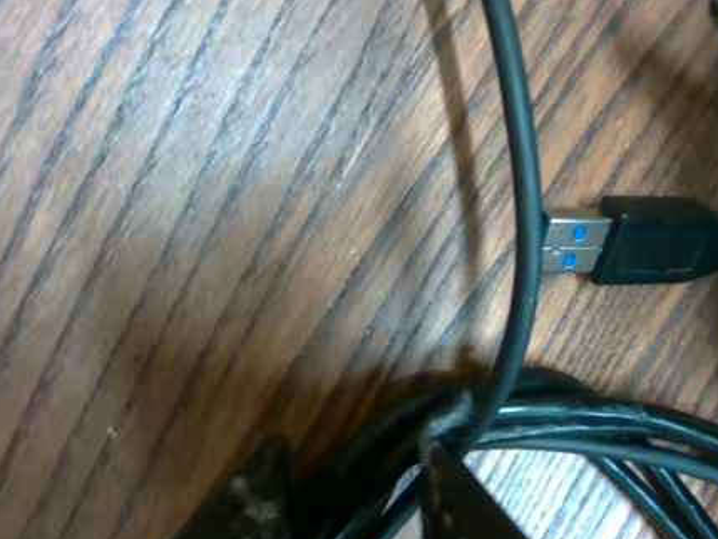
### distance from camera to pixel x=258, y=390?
10.0 centimeters

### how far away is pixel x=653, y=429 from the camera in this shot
10.6 centimeters

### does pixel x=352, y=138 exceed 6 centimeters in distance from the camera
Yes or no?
yes

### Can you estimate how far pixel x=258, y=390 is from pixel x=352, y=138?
4.9 centimeters

